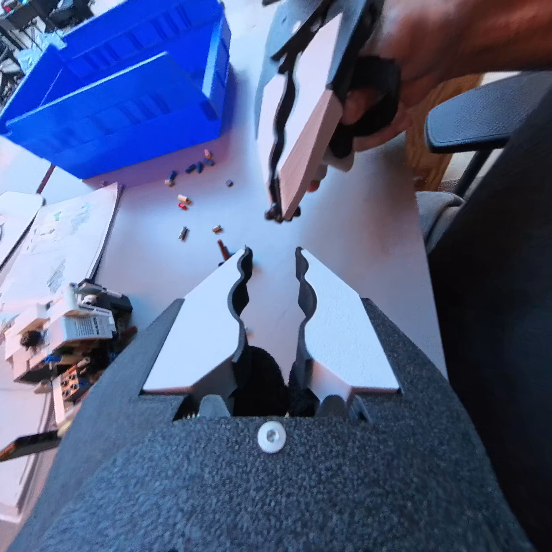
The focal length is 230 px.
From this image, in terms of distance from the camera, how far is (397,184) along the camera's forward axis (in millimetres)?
213

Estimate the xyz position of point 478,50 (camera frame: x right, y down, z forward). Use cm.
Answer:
(14.7, -16.4, 16.9)

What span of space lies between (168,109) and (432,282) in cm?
34.0

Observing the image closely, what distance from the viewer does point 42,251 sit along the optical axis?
1.109ft

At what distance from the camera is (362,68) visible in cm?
12.9

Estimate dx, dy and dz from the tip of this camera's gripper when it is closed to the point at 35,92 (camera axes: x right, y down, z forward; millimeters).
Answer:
(-362, -262, 196)

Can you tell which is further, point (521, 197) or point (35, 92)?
point (35, 92)

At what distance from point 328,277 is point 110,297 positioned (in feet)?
0.76

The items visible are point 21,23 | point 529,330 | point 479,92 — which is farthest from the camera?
point 21,23

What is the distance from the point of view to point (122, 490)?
42mm

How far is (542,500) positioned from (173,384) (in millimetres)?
199

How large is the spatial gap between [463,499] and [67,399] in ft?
0.80

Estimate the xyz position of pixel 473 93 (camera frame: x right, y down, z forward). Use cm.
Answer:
(23.0, -21.3, 27.0)

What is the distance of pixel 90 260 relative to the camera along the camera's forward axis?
11.74 inches

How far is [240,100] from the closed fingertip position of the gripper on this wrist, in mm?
306

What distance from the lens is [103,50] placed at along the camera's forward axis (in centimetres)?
37.7

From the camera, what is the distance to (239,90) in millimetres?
347

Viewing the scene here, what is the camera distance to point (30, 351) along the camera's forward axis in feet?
0.60

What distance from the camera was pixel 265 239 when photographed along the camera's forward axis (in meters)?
0.23

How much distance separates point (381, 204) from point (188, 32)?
1.346ft

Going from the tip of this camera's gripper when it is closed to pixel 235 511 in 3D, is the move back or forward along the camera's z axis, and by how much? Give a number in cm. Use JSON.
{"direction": "back", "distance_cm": 11.3}

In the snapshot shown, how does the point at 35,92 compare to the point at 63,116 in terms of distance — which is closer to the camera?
the point at 63,116

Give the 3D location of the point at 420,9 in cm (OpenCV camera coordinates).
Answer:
(8.6, -15.9, 13.8)

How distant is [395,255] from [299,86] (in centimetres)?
13.7

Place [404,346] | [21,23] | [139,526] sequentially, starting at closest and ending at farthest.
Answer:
[139,526]
[404,346]
[21,23]

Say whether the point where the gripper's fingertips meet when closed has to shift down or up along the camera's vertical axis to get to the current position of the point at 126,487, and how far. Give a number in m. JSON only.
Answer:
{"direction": "down", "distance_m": 0.053}

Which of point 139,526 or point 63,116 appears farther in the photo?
point 63,116
